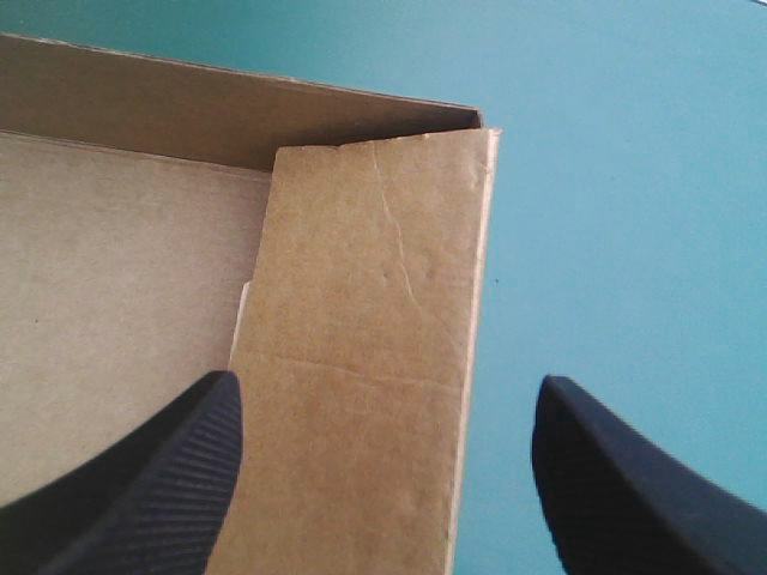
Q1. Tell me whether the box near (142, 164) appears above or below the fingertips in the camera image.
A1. above

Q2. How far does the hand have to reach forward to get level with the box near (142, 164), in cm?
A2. ~18.9 cm

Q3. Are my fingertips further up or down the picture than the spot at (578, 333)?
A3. down

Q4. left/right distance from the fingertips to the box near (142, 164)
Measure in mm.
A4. 121 mm to the left

